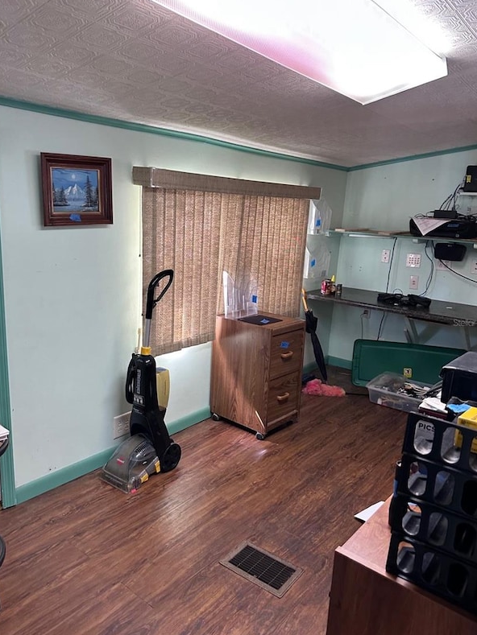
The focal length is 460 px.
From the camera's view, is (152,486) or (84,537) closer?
(84,537)

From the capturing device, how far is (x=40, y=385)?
8.23 feet

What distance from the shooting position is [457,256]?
410 cm

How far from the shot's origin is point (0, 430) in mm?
1658

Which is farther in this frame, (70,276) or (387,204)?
(387,204)

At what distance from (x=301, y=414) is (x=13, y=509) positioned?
2240mm

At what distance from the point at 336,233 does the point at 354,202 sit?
37cm

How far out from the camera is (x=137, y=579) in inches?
80.0

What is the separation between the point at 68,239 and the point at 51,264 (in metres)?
0.17

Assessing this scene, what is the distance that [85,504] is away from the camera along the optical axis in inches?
99.2

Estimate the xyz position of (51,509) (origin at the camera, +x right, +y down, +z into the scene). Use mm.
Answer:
(-1004, 1032, 2466)

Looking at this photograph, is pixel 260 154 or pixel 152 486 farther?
pixel 260 154

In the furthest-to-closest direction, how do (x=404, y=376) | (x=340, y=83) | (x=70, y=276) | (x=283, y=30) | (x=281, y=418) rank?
1. (x=404, y=376)
2. (x=281, y=418)
3. (x=70, y=276)
4. (x=340, y=83)
5. (x=283, y=30)

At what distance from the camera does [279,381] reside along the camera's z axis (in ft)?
11.1

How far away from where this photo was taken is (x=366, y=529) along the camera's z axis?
125 cm

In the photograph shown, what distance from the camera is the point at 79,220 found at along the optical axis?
8.24 ft

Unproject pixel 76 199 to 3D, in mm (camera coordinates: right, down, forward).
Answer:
(-878, -640, 2496)

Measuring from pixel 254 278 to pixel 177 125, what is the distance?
135 centimetres

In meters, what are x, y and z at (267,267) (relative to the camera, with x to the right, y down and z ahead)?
(0.24, -0.42, 3.88)

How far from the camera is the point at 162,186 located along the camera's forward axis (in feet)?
9.14

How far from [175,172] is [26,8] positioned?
1.53m

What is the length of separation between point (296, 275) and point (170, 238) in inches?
62.8

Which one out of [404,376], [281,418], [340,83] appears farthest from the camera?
[404,376]
